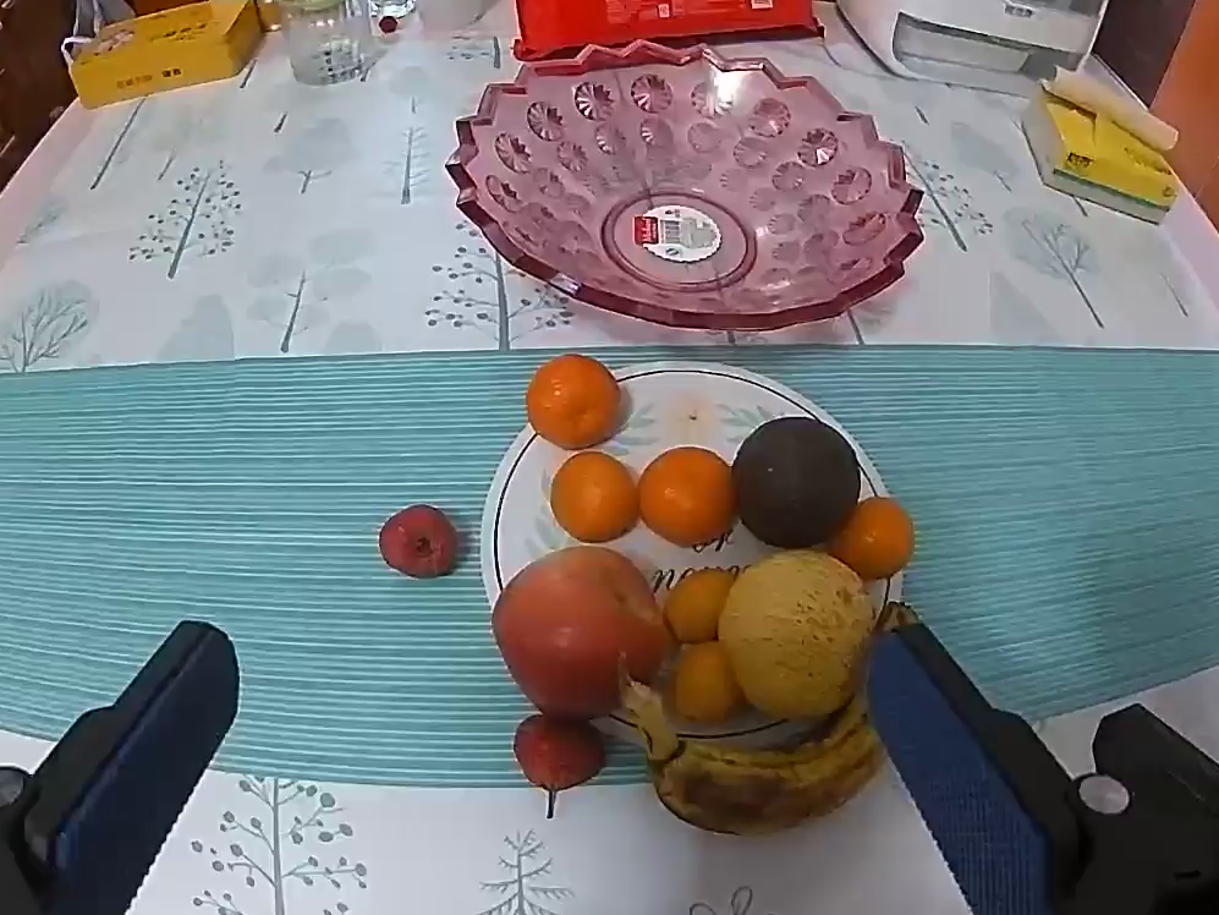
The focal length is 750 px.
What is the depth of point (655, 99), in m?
0.490
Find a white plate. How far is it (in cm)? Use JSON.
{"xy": [686, 401], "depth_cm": 39.0}
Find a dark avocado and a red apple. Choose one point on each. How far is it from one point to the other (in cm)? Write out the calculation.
Dark avocado: pixel (795, 474), depth: about 29.3 cm
Red apple: pixel (578, 628), depth: about 26.3 cm
Offset across the image: about 10.4 cm
Depth offset = 29.3 - 26.3 = 3.0 cm
Distance = sqrt(offset across the image^2 + depth offset^2) = sqrt(10.4^2 + 3.0^2) = 10.8 cm
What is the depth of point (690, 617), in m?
0.302
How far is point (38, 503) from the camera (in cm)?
35.7
